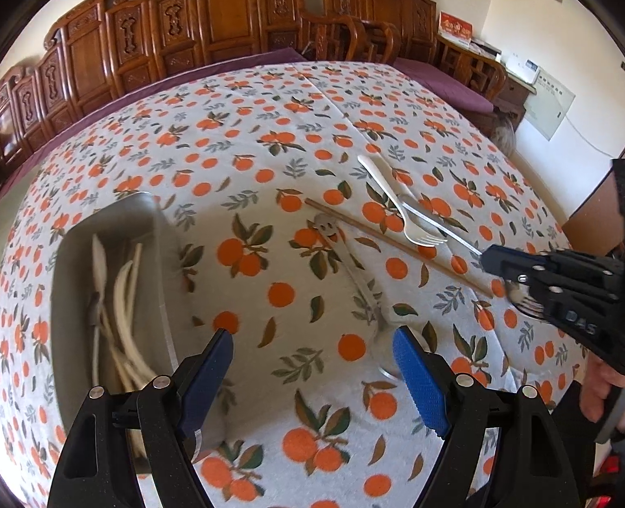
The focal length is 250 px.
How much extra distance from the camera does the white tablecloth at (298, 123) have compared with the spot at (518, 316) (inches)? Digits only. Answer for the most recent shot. 5.2
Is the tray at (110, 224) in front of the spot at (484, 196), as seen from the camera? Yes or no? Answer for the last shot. yes
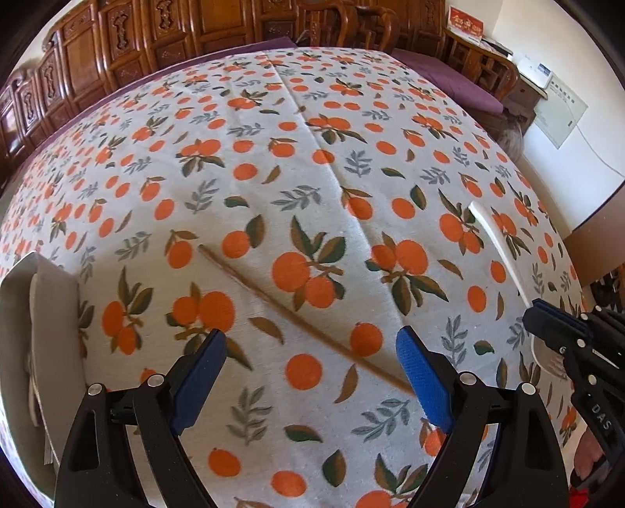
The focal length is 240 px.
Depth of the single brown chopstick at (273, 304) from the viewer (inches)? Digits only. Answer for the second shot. 5.7
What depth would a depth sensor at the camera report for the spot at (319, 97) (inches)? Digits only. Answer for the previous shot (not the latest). 14.7
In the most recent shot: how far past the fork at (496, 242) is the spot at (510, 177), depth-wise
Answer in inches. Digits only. 3.9
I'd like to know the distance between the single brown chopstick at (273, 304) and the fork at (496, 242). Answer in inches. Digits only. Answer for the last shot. 6.0
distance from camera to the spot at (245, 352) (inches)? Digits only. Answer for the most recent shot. 5.2
